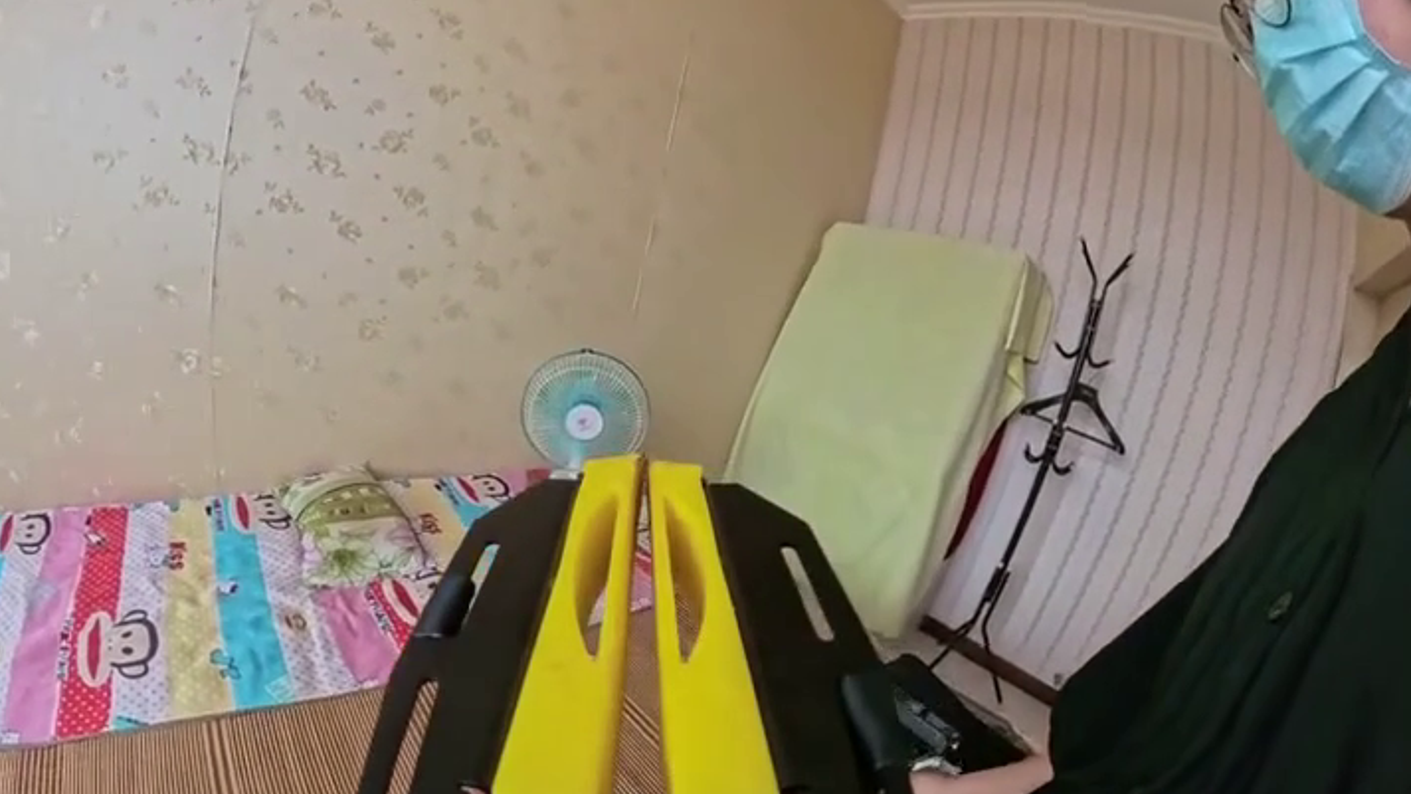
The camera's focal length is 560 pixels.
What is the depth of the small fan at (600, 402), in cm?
188.0
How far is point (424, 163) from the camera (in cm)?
148.6
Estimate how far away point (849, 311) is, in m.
2.596
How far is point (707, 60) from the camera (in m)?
1.933
